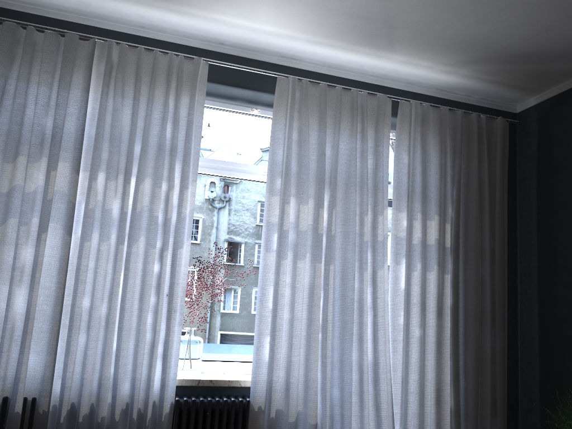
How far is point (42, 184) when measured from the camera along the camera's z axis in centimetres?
277

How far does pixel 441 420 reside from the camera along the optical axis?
321 centimetres

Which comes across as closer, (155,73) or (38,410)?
(38,410)

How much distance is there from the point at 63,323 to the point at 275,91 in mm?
1875

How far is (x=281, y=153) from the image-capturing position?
317 cm

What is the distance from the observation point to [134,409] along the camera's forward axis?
2672mm

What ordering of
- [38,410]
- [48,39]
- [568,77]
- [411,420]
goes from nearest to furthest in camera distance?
[38,410] → [48,39] → [411,420] → [568,77]

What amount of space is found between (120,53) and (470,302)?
2764 millimetres

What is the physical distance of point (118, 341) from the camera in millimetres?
2696

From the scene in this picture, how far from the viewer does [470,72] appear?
3478mm

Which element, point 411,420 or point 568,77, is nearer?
point 411,420

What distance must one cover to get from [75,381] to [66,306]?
1.33 feet

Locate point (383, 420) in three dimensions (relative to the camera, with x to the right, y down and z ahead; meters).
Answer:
(0.60, 1.22, 3.04)

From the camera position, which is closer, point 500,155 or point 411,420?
point 411,420

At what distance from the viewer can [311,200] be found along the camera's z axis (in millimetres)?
3189

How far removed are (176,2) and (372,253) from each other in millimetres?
1933

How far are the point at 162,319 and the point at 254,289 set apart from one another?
75 cm

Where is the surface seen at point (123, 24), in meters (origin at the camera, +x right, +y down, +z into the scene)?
(-1.03, -1.25, 3.13)

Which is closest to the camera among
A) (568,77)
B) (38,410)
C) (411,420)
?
(38,410)

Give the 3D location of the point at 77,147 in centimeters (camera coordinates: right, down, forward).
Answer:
(-118, -42, 280)

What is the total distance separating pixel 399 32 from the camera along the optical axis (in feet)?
9.95

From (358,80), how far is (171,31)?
134 centimetres

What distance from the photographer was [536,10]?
2.73 m
